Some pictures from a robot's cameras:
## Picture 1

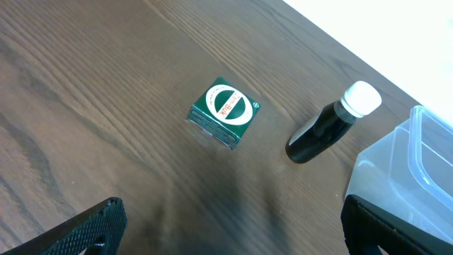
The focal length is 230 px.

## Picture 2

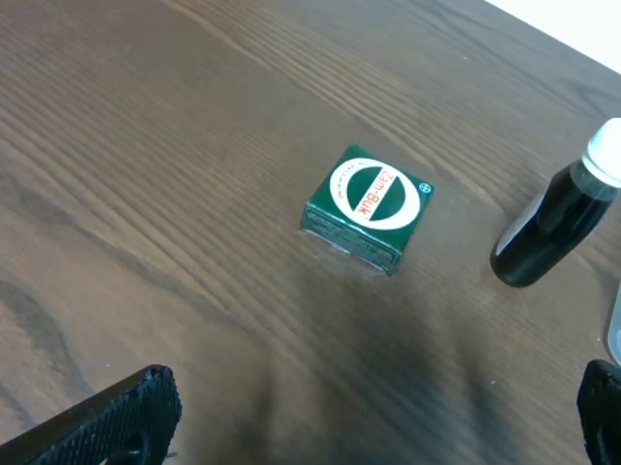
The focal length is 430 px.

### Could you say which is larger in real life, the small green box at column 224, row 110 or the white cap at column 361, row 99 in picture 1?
The small green box

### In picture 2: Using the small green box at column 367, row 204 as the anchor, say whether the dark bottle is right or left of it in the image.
Right

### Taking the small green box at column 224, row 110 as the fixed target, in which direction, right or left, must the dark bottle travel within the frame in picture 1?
Left

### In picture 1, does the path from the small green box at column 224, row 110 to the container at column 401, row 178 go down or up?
Down

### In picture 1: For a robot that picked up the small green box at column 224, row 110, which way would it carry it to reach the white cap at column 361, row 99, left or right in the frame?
Right

